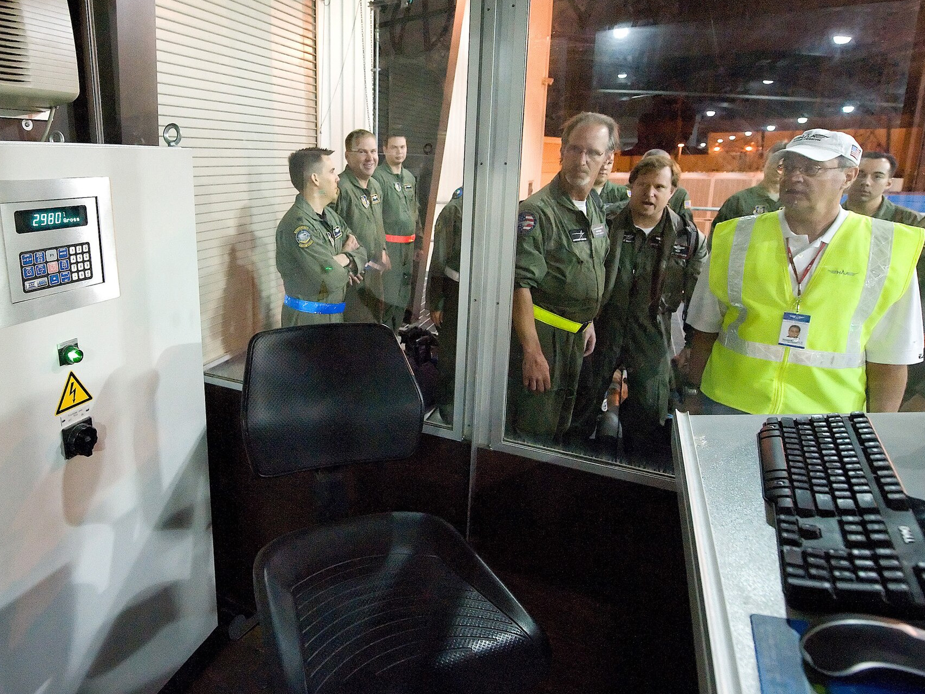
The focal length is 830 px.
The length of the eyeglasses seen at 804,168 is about 0.17 m.
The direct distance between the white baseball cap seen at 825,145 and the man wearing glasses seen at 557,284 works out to 0.85 m.
